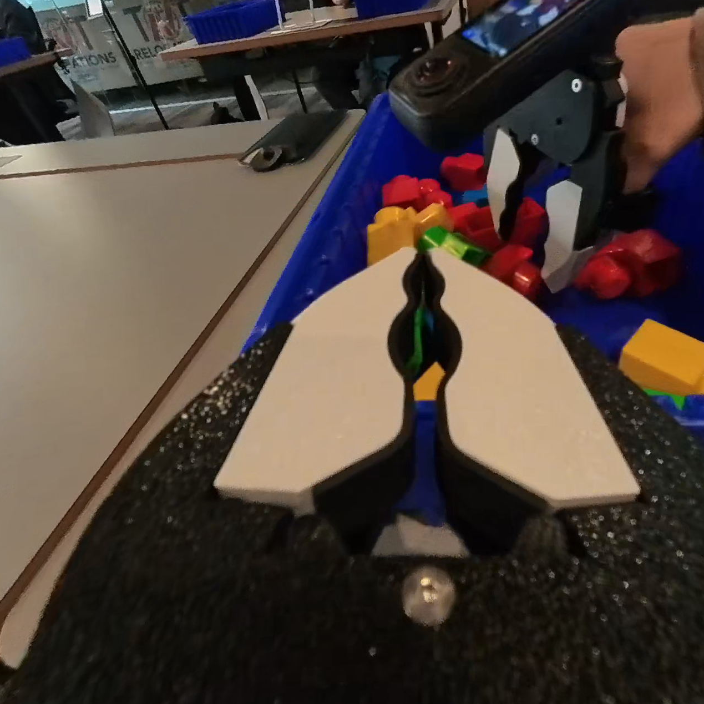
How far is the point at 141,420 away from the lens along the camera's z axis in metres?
0.338

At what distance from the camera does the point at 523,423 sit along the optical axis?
0.073 metres

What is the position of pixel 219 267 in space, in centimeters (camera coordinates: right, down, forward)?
(-12.3, -8.9, 45.2)

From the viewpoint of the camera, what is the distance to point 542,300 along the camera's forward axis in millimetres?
309

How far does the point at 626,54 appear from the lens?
188 mm

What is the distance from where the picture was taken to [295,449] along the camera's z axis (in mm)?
75

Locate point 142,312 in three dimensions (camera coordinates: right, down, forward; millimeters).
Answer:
(-178, -42, 430)

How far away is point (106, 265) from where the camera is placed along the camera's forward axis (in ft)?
1.682

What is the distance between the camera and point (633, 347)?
0.225 meters

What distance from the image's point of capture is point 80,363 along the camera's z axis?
0.397m

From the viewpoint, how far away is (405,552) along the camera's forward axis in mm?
230

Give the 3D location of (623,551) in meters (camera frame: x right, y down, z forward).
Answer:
(0.035, 0.025, 0.057)
